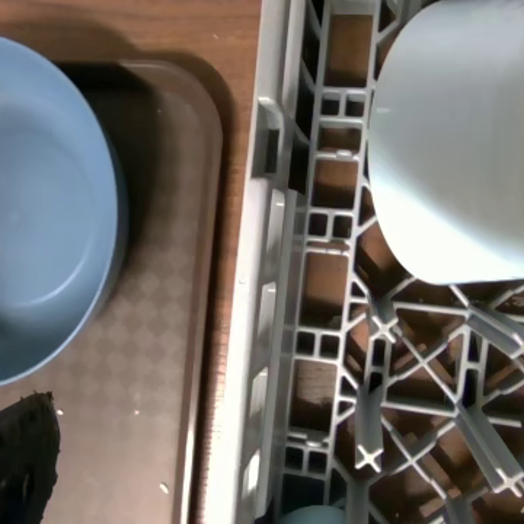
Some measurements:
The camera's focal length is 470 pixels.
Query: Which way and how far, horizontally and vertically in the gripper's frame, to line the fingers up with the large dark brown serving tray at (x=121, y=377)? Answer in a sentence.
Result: To line the gripper up with the large dark brown serving tray at (x=121, y=377) in its own frame, it should move 10.3 centimetres to the left and 12.3 centimetres down.
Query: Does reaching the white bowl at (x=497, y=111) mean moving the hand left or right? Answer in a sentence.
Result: The side of the gripper that the white bowl at (x=497, y=111) is on is the right.
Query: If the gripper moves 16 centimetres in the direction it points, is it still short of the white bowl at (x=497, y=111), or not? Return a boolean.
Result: false
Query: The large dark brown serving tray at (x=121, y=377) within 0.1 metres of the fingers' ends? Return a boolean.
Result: false
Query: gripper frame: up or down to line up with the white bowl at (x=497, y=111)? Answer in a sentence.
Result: To aim directly at the white bowl at (x=497, y=111), the end effector must shift, in its own frame, up.
